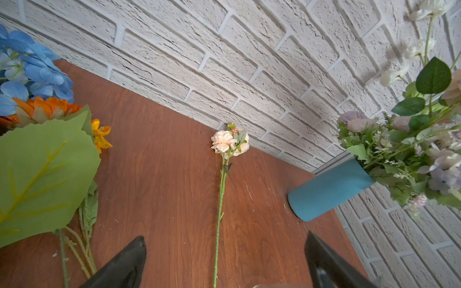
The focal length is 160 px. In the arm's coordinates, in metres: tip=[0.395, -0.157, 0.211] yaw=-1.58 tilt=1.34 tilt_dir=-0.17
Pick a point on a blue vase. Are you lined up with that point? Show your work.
Blue vase: pixel (329, 189)
Spot straight below the gripper: below the image
Gap right in the image: about 0.382 m
Gap up in the image: about 0.212 m
Image right, in the arm's axes = (cos(yaw), sin(yaw)) = (cos(-1.58), sin(-1.58)) = (-0.009, -1.000)
Image up, in the arm's axes = (-sin(yaw), cos(yaw)) = (1.000, -0.009)
Move = gap right * image right + gap up * image up = 0.382 * (-0.009, -1.000) + 0.212 * (1.000, -0.009) = (0.209, -0.384) m
New position = tip + move = (0.395, -0.157) + (0.209, -0.384) = (0.604, -0.541) m
Distance to move = sqrt(0.209^2 + (-0.384)^2) = 0.437 m
Lined up (within 0.02 m)? 0.437 >= 0.02, so no
